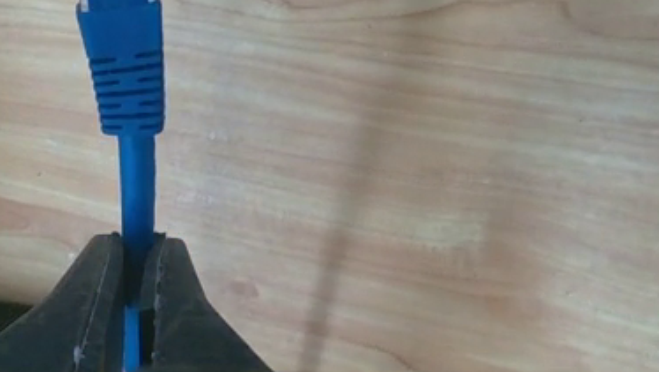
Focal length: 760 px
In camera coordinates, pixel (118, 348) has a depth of 10.5 cm.
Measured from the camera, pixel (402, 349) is 24.3 cm away.
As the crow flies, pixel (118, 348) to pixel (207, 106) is 13.7 cm.
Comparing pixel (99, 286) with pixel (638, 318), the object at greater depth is pixel (638, 318).
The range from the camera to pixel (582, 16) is 21.0 cm.
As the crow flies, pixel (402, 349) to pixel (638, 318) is 6.4 cm.
